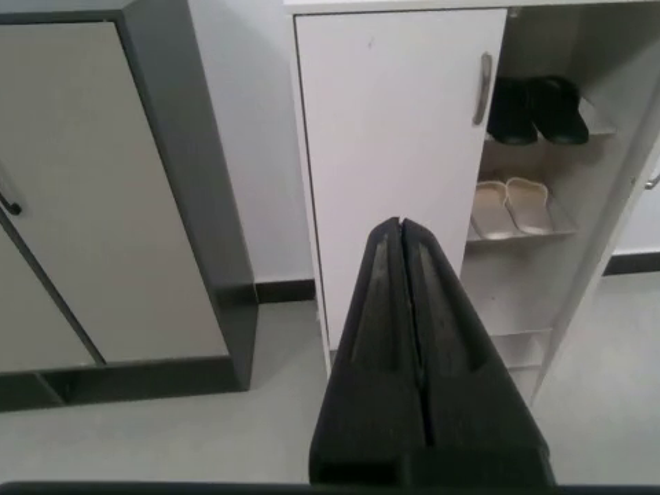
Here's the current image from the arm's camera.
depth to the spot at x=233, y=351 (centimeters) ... 89.8
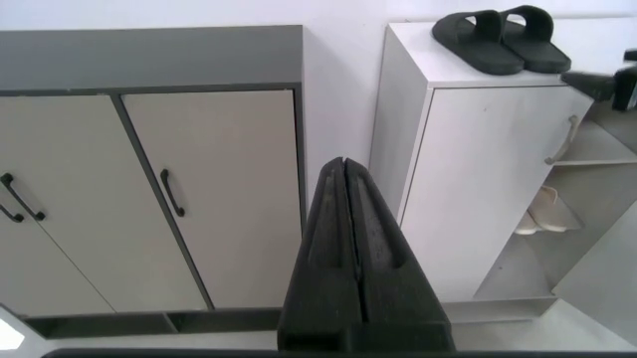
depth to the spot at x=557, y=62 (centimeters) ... 44.2
